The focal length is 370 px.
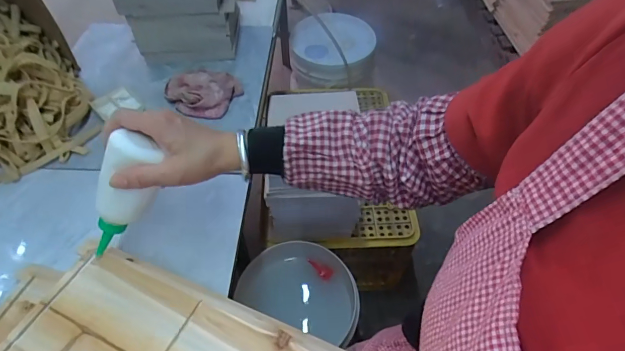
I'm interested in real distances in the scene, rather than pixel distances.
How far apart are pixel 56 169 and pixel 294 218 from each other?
1.482 ft

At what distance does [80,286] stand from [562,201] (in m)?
0.462

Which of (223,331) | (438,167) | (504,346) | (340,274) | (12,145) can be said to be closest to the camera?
(504,346)

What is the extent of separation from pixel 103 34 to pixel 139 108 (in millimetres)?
288

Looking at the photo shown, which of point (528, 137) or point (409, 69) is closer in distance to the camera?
point (528, 137)

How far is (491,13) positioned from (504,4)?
0.788ft

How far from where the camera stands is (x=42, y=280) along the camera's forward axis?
44.0 cm

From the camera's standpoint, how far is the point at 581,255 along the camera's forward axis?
18.6 centimetres

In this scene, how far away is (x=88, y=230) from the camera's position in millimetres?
503

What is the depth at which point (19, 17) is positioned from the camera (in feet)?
2.084

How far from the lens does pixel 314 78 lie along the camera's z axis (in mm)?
1298

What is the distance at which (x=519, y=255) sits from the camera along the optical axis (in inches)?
8.06

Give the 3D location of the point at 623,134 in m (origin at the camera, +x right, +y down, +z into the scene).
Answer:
(0.152, -0.020, 0.180)

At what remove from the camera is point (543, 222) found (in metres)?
0.204

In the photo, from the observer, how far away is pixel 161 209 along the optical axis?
1.686 feet

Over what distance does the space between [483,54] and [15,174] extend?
175.9cm

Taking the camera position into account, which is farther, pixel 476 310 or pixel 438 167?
pixel 438 167

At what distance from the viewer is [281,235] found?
87.5 centimetres

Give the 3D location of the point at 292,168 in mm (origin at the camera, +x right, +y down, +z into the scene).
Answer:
(-21, -7, 398)

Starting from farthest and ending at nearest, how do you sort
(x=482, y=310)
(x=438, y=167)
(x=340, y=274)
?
(x=340, y=274) > (x=438, y=167) > (x=482, y=310)

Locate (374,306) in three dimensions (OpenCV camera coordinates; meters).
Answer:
(0.189, 0.402, 1.134)

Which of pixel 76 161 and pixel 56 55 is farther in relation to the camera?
pixel 56 55

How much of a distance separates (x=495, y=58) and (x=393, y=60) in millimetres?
431
